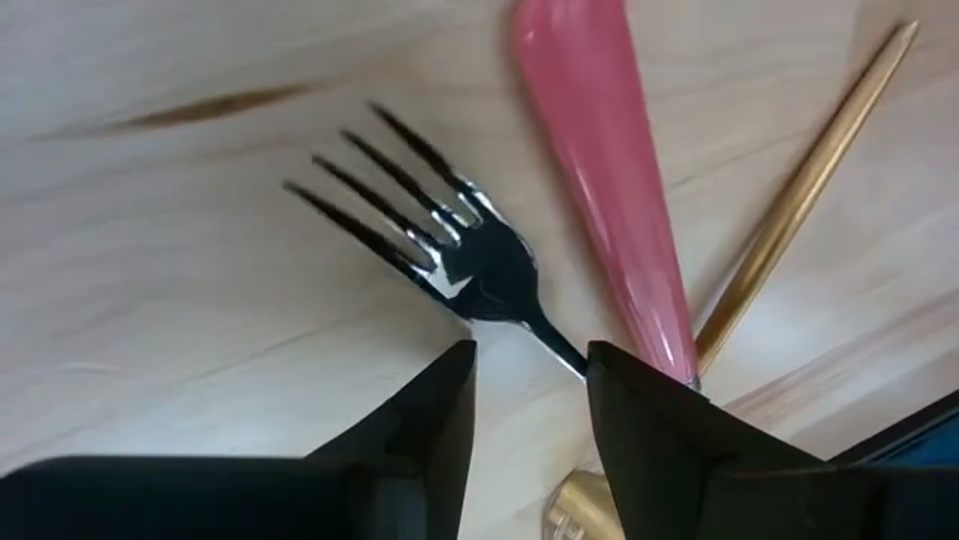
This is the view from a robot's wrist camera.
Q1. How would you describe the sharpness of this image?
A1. Somewhat soft and slightly blurry

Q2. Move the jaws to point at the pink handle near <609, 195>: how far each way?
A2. Right: 1.3 cm, up: 3.8 cm.

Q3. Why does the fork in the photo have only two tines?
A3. It has four tines.

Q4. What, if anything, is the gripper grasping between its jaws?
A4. The gripper's jaws are apart, and it does not appear to be grasping anything.

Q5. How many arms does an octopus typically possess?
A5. Eight arms

